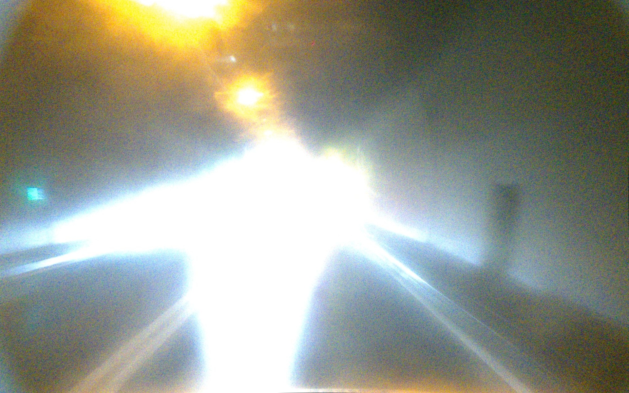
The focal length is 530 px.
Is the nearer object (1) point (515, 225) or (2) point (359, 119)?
(1) point (515, 225)

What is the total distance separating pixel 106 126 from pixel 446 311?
1420 cm

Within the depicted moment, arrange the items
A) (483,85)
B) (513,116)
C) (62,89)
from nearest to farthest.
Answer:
1. (513,116)
2. (483,85)
3. (62,89)

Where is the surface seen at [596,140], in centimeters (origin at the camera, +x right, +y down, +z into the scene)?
(348, -63, 664)

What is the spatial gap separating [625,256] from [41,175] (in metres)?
13.2

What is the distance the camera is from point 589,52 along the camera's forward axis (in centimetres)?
649

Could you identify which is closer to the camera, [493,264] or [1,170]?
[493,264]

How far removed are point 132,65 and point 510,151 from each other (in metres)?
10.5

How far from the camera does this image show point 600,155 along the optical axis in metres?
6.40

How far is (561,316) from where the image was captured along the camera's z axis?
6226 millimetres

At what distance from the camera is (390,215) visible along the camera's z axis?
7382 cm

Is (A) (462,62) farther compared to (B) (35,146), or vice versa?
(B) (35,146)

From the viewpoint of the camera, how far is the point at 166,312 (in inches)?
265

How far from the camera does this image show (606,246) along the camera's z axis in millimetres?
6308

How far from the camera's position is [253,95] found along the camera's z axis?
62.7ft

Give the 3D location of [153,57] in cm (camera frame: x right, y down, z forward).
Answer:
(-442, -343, 1404)

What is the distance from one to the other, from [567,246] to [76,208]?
13541 mm

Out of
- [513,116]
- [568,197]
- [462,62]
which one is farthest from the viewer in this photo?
[462,62]

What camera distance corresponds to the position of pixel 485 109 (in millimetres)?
10231

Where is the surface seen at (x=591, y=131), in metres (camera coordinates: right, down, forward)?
(3.40, -0.74, 6.61)

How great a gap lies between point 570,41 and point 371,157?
6729 cm

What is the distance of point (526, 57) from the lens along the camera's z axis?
8.04 metres

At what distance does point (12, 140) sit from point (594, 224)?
484 inches
